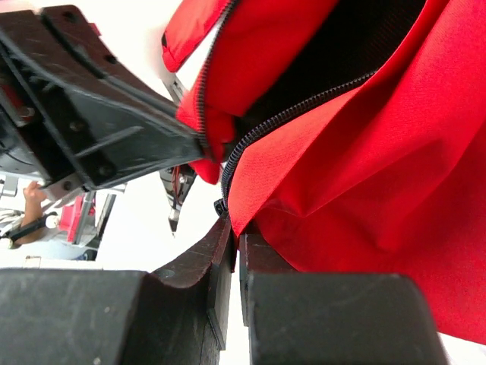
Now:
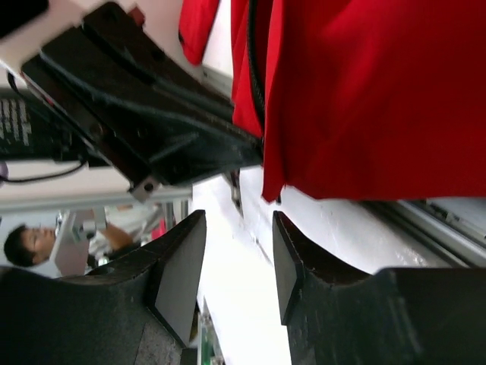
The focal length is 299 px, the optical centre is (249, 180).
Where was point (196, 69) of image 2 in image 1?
[169, 72]
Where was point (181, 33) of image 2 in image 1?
[165, 37]
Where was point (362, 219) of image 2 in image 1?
hidden
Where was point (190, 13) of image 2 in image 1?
[182, 22]
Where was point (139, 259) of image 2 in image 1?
on the gripper
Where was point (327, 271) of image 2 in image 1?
on the gripper
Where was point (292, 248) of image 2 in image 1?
on the gripper
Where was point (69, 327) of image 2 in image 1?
on the gripper
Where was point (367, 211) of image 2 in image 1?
hidden
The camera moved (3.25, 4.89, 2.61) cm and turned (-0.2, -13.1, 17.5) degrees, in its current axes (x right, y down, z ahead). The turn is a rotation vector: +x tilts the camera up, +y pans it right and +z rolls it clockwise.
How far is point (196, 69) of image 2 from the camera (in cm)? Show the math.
Match in image 1: (169, 72)
Lens distortion: small
Corrected for the turn = (169, 72) rotated by (0.2, 13.1, -17.5) degrees = (211, 93)
Disparity in y = 93 − 69 = 24 px
Pixels from centre = 93 − 180 = -87 px
Depth = (focal length × move down − pixels from centre × move ahead) ÷ disparity = (299 × 4.89 − (-87) × 2.61) ÷ 24 = (1462.11 − (-227.07)) ÷ 24 = 1689.18 ÷ 24 = 70.4 cm
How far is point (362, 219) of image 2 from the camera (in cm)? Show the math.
Match in image 1: hidden, so can't triangulate
Depth ≈ 20.8 cm
